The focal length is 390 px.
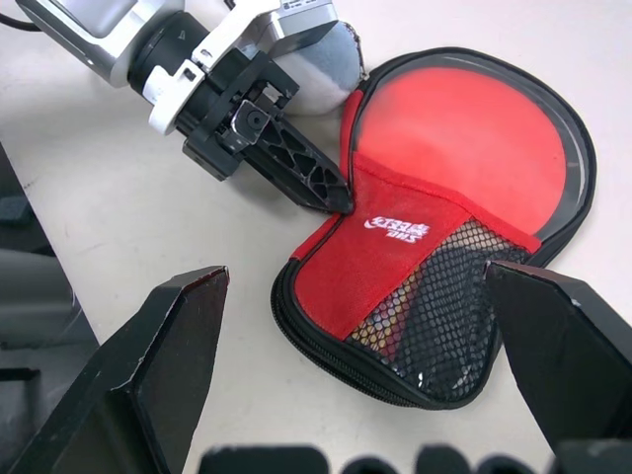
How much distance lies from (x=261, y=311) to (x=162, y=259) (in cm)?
6.5

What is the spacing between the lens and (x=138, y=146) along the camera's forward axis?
0.257m

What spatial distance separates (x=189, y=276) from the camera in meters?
0.090

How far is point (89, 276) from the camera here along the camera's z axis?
0.712 ft

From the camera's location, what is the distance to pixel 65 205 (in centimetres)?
23.4

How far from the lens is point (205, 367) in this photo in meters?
0.085

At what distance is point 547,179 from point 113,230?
0.272 m

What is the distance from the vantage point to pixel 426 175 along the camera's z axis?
0.798 feet

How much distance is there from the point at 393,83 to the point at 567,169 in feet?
0.422

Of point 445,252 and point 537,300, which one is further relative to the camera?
point 445,252

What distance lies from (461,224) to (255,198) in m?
0.124

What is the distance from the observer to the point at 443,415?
0.652ft

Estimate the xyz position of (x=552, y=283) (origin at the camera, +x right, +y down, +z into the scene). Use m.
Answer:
(0.047, 0.009, 0.076)

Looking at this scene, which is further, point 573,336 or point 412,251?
point 412,251

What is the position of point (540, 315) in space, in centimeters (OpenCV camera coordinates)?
(4.7, 1.6, 7.9)

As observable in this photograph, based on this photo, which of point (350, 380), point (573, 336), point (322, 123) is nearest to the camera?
point (573, 336)

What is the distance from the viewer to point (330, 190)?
211mm
